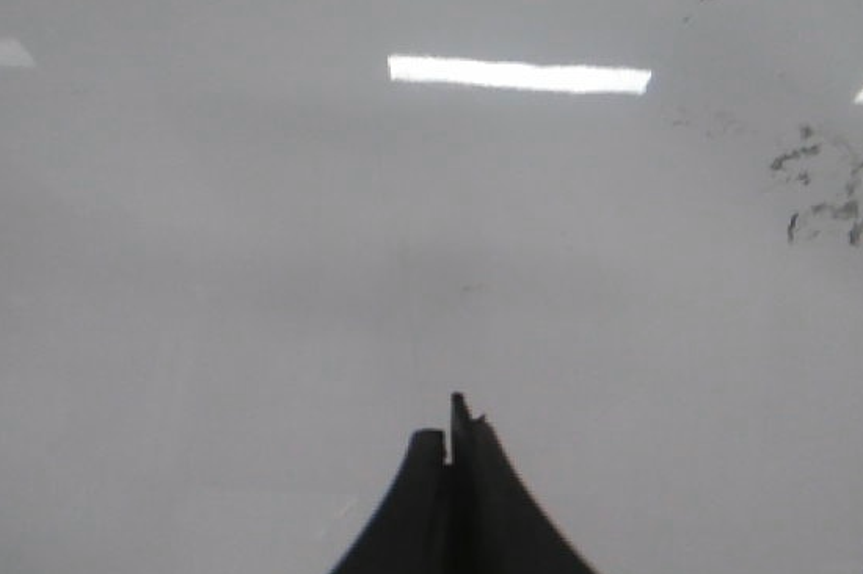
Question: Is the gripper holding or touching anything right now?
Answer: It doesn't appear to be holding anything.

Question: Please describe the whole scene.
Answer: A plain, pale grey surface fills nearly the whole view, with a bright white strip that looks like a reflected light near the top. There are some dark smudges toward the upper right. A dark, pointed shape that looks like the tip of the gripper comes in from the bottom edge.

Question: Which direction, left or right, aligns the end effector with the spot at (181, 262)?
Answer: The answer is left.

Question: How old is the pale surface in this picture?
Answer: The photo can't tell me how old that surface is.

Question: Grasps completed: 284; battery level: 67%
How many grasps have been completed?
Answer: 284 grasps

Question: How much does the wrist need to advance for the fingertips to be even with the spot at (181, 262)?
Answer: I'd say 264 mm.

